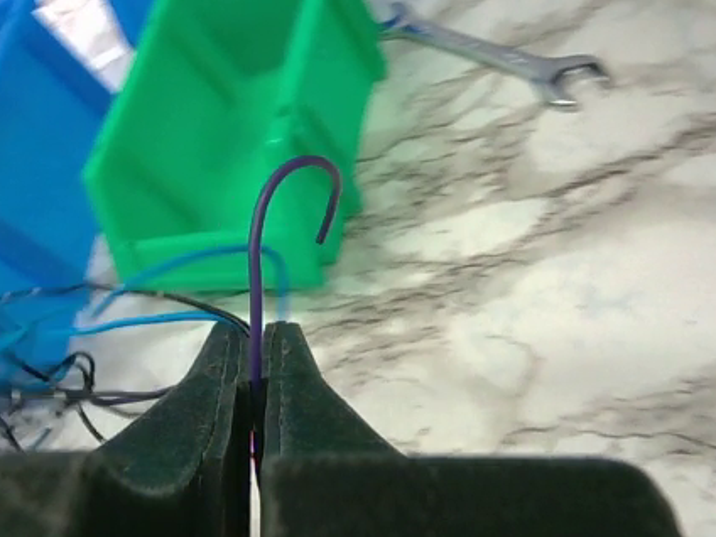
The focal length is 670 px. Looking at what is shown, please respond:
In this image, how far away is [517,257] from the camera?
292 millimetres

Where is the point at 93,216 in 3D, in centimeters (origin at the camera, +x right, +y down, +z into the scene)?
(-17.4, -3.4, 42.0)

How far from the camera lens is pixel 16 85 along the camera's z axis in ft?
1.22

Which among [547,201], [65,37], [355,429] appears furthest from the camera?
[65,37]

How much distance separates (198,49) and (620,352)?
0.29 meters

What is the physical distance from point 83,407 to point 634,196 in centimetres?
29.5

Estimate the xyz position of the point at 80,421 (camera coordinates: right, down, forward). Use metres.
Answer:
(-0.153, 0.084, 0.352)

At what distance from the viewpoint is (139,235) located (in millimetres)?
340

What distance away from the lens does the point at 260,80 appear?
421 millimetres

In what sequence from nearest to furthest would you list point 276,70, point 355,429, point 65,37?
point 355,429 < point 276,70 < point 65,37

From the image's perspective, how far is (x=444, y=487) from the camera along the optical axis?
3.4cm

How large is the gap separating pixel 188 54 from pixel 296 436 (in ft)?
1.14

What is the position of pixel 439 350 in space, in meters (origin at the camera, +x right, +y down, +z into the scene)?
(0.034, 0.034, 0.286)

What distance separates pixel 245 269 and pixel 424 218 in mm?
88

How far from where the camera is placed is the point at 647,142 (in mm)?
292

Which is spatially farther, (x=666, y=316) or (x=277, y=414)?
(x=666, y=316)

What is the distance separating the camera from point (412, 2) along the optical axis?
39.8cm

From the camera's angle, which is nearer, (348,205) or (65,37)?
(348,205)

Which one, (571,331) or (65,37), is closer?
(571,331)

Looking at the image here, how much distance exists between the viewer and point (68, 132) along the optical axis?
409 mm

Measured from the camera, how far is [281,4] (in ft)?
1.22

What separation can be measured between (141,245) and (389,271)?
12.6cm

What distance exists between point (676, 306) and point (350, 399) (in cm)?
13.3
